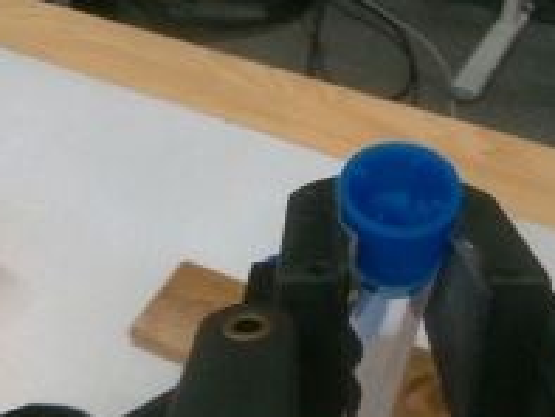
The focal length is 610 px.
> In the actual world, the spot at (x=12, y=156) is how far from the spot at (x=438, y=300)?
approx. 38.4 cm
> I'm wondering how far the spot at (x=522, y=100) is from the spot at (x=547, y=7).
approx. 46.6 cm
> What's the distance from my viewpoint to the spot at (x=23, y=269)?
approx. 34.8 cm
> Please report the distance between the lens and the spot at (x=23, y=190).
approx. 39.3 cm
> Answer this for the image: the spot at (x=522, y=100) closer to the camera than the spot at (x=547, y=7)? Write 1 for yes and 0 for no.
1
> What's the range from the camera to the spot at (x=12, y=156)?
approx. 41.6 cm
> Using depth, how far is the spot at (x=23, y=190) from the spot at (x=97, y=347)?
approx. 13.4 cm
